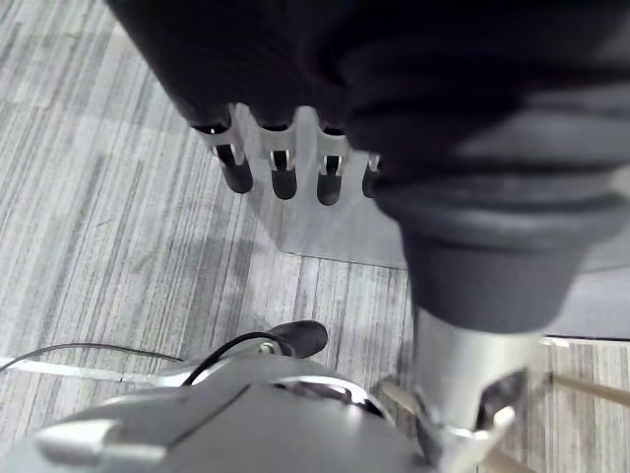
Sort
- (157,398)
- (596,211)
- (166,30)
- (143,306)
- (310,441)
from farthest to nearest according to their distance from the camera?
1. (143,306)
2. (157,398)
3. (310,441)
4. (166,30)
5. (596,211)

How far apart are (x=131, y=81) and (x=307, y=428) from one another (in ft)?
2.440

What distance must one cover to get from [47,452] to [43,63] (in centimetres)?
79.1

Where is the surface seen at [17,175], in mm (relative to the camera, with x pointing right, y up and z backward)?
(-561, 130, -541)

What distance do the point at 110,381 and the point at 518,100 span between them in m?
0.654

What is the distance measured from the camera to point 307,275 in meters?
0.586

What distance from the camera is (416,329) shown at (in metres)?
0.067

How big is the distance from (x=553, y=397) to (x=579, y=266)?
0.776 metres

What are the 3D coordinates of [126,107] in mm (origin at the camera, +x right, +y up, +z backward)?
(-392, 277, -595)

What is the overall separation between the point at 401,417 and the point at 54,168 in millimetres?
803

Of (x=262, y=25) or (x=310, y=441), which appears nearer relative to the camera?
(x=262, y=25)

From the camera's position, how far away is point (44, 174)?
1.802 feet

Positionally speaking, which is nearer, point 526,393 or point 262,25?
point 262,25

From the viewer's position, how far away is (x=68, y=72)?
0.591 m

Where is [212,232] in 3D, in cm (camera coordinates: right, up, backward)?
(-21.4, 2.8, -57.3)

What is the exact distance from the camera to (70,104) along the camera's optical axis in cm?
58.0

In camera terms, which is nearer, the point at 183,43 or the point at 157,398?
the point at 183,43

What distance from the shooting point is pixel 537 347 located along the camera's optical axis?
0.632 m

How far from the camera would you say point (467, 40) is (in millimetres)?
41

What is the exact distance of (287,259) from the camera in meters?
0.586

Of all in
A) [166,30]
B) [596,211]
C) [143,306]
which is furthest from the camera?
[143,306]

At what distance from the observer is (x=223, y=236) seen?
22.65 inches

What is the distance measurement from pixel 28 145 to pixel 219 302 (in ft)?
1.524
